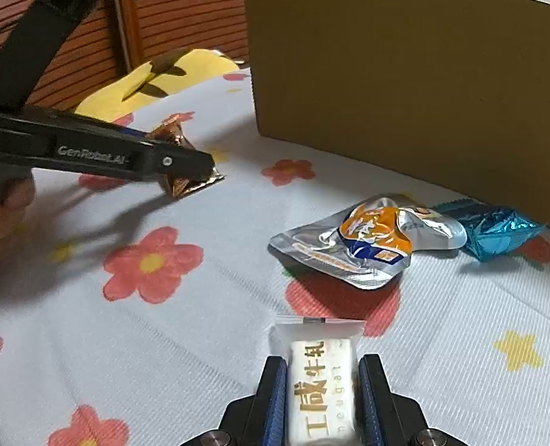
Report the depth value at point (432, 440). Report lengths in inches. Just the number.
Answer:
2.6
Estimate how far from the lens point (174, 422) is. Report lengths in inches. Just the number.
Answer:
4.4
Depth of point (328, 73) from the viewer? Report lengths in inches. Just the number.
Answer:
8.7
